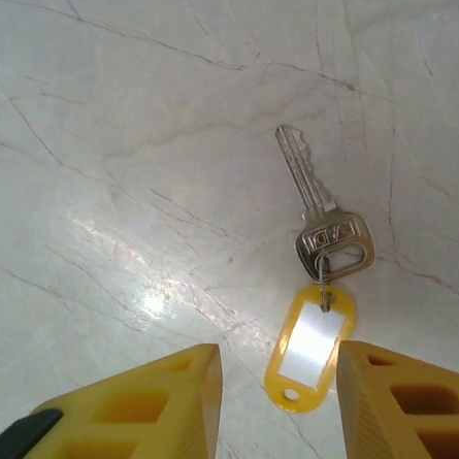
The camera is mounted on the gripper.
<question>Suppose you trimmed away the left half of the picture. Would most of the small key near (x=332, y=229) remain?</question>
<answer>yes</answer>
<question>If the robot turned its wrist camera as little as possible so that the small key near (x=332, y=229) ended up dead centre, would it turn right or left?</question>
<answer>right</answer>
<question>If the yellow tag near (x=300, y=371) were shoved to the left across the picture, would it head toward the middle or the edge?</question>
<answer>the middle</answer>
